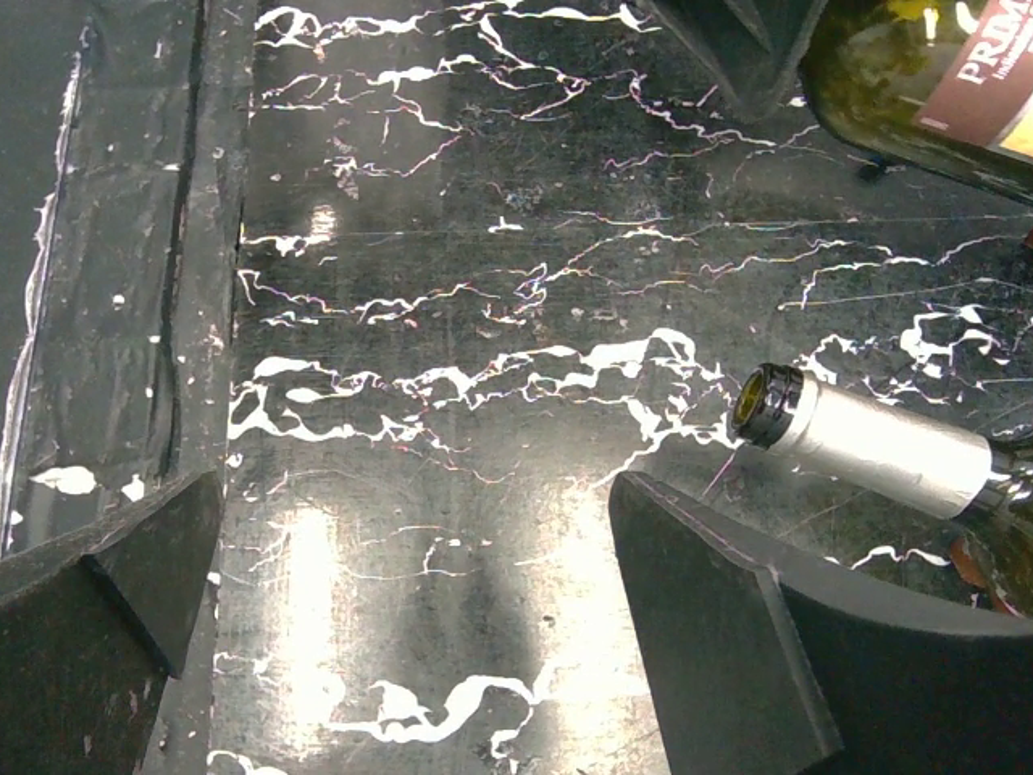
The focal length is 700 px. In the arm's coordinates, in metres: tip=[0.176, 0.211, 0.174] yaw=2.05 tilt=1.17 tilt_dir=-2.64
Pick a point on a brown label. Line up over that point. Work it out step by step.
Brown label: at (1017, 100)
Spot straight below the gripper: (431, 548)
Error right in the image ≈ 0.198 m
Error up in the image ≈ 0.132 m
Image right, in the arm's axes = (cos(yaw), sin(yaw)) = (cos(2.05), sin(2.05)) = (-0.461, 0.887)
Image up, in the arm's axes = (-sin(yaw), cos(yaw)) = (-0.887, -0.461)
Move = error right × image right + error up × image up = 0.198 × (-0.461, 0.887) + 0.132 × (-0.887, -0.461) = (-0.208, 0.115) m
New position = tip + move = (0.176, 0.211) + (-0.208, 0.115) = (-0.032, 0.326) m
Length of the move = √((-0.208)² + 0.115²) = 0.238 m
Already lined up (within 0.02 m)? 0.238 ≥ 0.02, so no
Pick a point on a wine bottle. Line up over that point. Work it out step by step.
Wine bottle: at (1017, 488)
Spot straight below the gripper: (431, 548)
Error right in the image ≈ 0.179 m
Error up in the image ≈ 0.007 m
Image right, in the arm's axes = (cos(yaw), sin(yaw)) = (cos(2.05), sin(2.05)) = (-0.461, 0.887)
Image up, in the arm's axes = (-sin(yaw), cos(yaw)) = (-0.887, -0.461)
Move = error right × image right + error up × image up = 0.179 × (-0.461, 0.887) + 0.007 × (-0.887, -0.461) = (-0.089, 0.156) m
New position = tip + move = (0.176, 0.211) + (-0.089, 0.156) = (0.087, 0.367) m
Length of the move = √((-0.089)² + 0.156²) = 0.180 m
Already lined up (within 0.02 m)? 0.180 ≥ 0.02, so no
